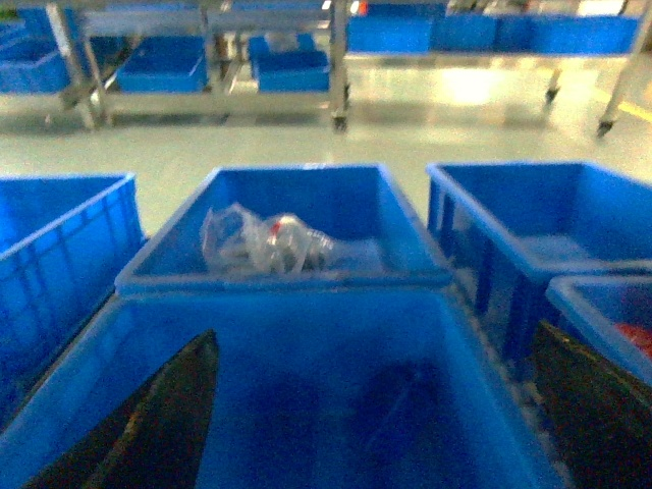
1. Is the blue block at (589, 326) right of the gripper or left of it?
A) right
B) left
A)
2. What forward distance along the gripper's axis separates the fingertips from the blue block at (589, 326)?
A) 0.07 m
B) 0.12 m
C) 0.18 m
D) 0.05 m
C)
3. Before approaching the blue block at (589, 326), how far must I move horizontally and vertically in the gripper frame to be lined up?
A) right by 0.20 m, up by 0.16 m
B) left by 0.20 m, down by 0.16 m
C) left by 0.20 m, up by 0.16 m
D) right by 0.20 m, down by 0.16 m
D)
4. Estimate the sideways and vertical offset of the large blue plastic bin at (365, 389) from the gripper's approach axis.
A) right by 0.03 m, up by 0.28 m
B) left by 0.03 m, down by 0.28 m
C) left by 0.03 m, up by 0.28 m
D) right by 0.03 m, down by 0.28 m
D)
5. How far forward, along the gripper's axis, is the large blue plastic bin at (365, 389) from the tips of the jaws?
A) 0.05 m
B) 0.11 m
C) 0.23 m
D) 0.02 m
C)
